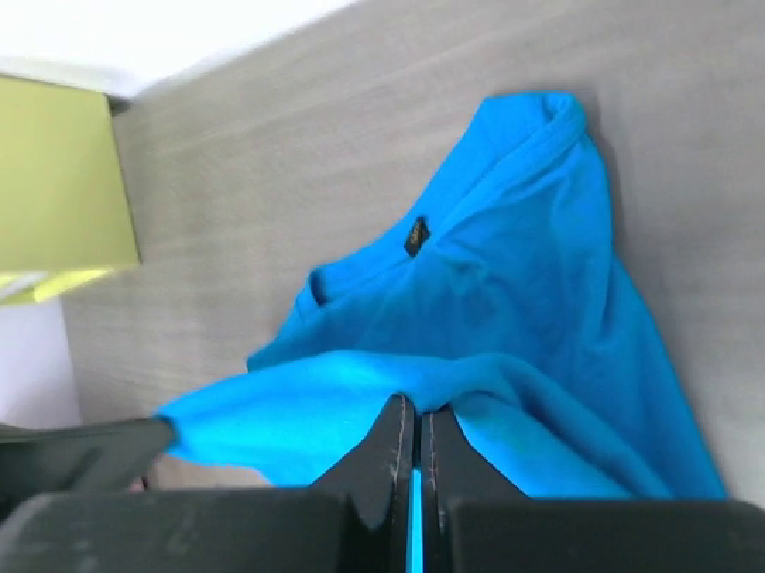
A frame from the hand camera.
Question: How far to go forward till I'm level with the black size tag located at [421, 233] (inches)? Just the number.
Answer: 5.2

